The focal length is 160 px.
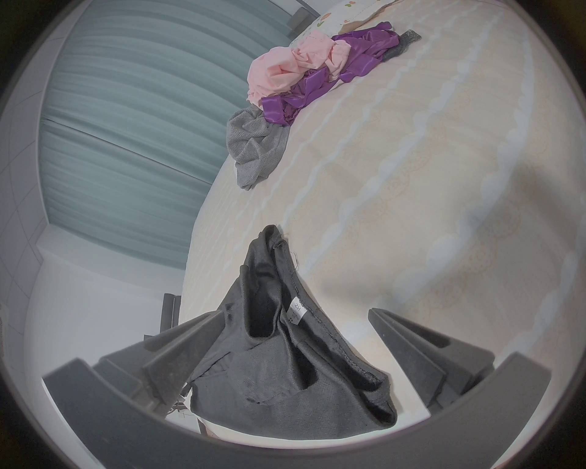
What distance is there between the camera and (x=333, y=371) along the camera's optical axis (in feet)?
0.30

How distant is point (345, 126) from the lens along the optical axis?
0.17 meters

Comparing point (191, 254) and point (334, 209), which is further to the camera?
point (191, 254)

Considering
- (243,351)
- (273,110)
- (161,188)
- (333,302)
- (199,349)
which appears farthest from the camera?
(161,188)

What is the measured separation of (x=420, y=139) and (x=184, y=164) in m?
1.71

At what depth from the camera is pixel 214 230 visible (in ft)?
1.73

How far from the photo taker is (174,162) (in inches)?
46.57

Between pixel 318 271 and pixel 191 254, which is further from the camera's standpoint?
pixel 191 254

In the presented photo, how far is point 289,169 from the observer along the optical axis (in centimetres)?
24.1

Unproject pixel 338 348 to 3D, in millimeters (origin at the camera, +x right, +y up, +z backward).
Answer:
(35, -86, -102)

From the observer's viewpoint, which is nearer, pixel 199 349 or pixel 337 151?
pixel 199 349

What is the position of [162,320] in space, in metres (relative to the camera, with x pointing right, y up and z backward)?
(-1.792, -1.172, -1.615)

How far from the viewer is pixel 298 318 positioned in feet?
0.45

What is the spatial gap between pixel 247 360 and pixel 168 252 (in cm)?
245.5

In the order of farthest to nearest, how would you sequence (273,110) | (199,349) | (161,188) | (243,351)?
(161,188) → (273,110) → (243,351) → (199,349)

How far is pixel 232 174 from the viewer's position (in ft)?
1.98

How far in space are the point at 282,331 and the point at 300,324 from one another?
17mm

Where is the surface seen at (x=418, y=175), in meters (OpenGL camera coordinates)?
(0.093, 0.044, -0.094)

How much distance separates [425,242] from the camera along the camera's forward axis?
83 mm

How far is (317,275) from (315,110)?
28.5 centimetres

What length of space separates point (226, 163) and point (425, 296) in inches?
44.51

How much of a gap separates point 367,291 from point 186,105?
1.62 metres

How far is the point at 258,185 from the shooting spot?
31.9 cm
